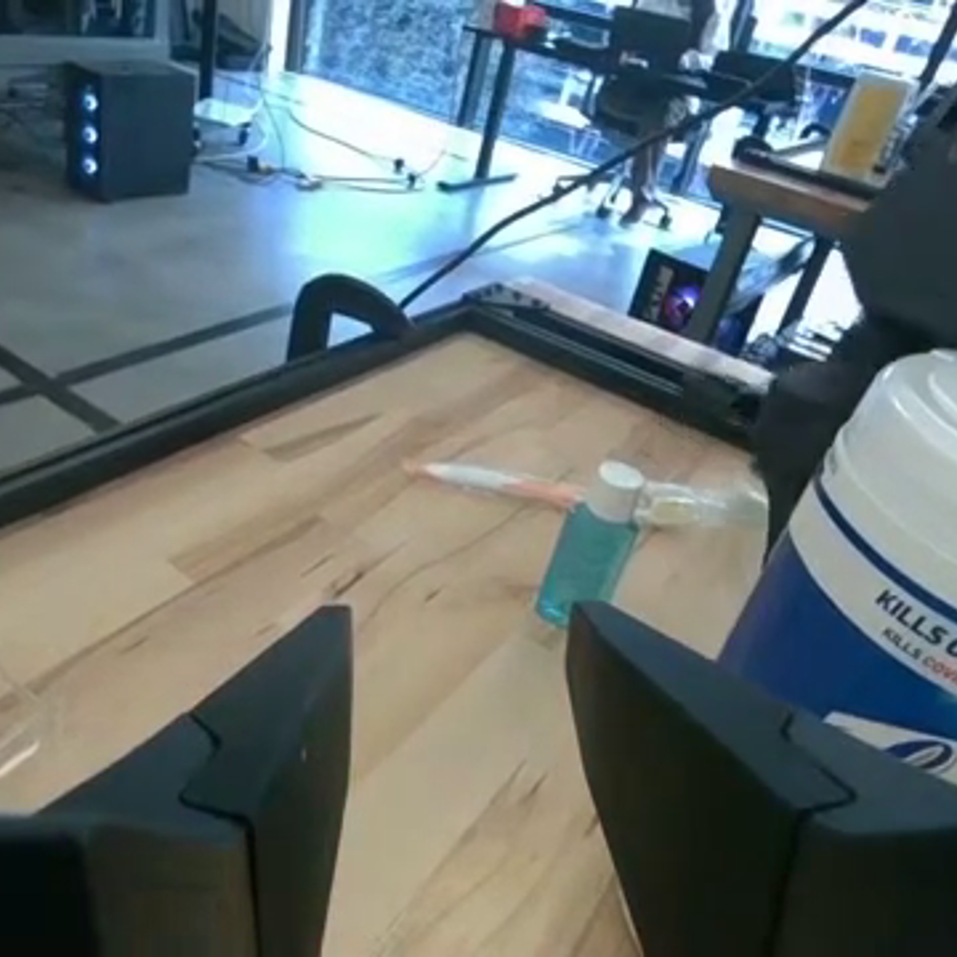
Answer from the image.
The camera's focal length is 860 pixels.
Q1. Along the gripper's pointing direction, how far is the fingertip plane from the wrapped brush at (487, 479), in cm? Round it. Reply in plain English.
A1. Moving straight along its axis, the tool tip reaches the level of the wrapped brush at (487, 479) after 42cm.

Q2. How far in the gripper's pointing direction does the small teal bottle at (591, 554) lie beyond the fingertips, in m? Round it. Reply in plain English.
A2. Looking down the gripper's axis, the fingertips are behind the small teal bottle at (591, 554) by 0.28m.

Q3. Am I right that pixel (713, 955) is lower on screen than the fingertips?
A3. Yes.

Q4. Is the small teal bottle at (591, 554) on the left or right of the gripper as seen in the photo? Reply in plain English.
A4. The lateral correction needed for the small teal bottle at (591, 554) is to the right.

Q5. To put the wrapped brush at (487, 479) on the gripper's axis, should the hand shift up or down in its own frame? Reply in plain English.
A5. In the gripper's frame, the vertical direction toward the wrapped brush at (487, 479) is down.

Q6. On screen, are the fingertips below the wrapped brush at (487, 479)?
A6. Yes.

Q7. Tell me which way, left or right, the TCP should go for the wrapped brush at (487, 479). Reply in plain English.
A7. Relative to the gripper, the wrapped brush at (487, 479) is on the right.

